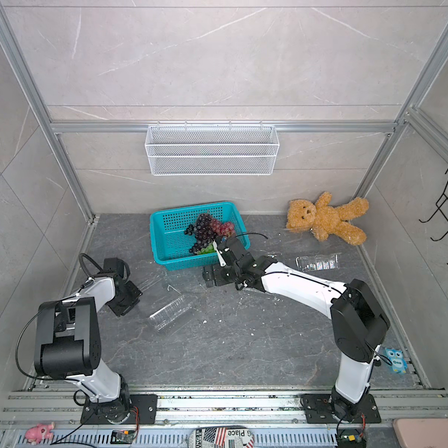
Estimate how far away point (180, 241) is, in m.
1.130
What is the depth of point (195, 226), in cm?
109.8
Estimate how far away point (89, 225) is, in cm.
126.5
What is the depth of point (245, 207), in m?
1.233
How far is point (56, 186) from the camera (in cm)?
101.9
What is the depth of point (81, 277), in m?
1.029
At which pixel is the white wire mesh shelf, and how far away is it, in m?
(256, 153), 0.901 m
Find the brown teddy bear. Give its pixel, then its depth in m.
(303, 215), 1.113 m
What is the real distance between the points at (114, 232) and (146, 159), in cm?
41.2
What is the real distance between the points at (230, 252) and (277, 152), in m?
0.400
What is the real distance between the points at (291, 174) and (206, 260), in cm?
49.4
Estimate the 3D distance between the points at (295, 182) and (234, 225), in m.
0.319
